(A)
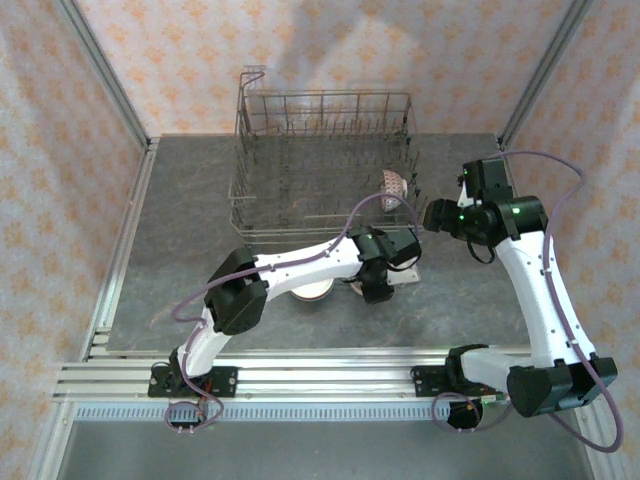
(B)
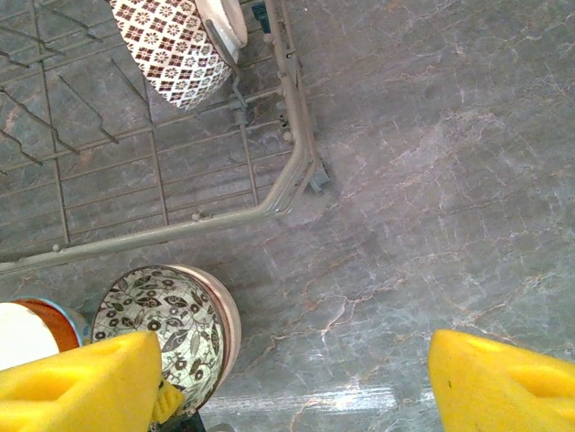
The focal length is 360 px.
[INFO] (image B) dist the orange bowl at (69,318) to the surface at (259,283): 0.17 m
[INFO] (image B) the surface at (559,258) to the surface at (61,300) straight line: 0.48 m
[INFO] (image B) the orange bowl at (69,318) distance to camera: 0.32 m
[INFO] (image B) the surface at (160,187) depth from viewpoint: 0.33 m
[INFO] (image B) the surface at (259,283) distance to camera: 0.34 m
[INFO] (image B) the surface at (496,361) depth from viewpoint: 0.07 m
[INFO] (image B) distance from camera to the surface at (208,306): 0.31 m
